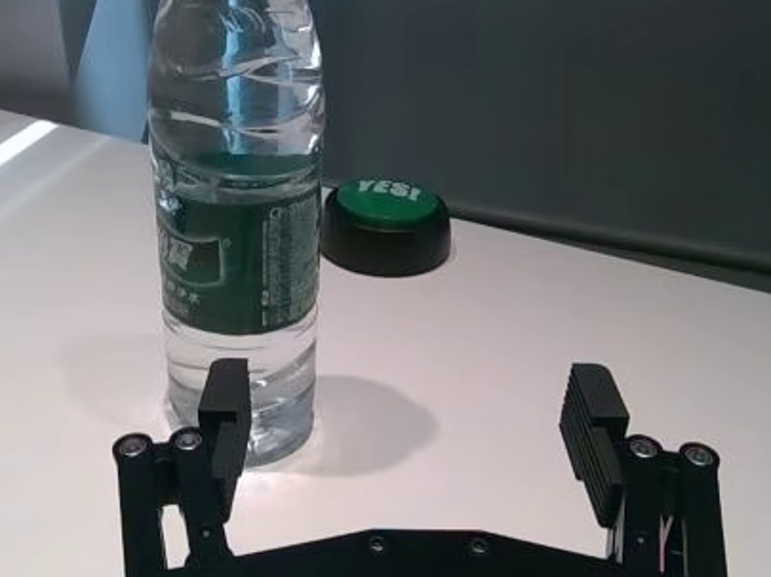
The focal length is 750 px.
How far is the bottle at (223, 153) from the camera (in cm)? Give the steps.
Actual span ≈ 5.7 cm
Opposite edges: (151, 153), (320, 153)
Apparent span = 320 − 151 = 169 px
Distance = focal length × actual span / apparent span = 750 × 5.7 / 169 = 25.3 cm
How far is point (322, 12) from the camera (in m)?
1.013
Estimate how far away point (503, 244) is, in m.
0.506
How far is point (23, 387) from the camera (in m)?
0.350
